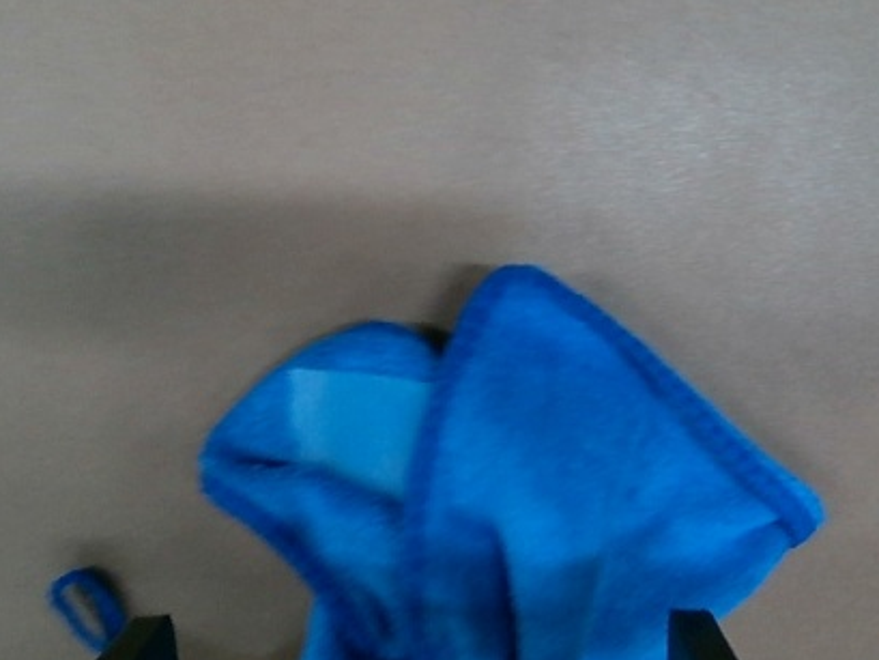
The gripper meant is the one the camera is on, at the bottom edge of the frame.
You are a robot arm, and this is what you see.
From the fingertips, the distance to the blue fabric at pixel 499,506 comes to 2.9 cm.
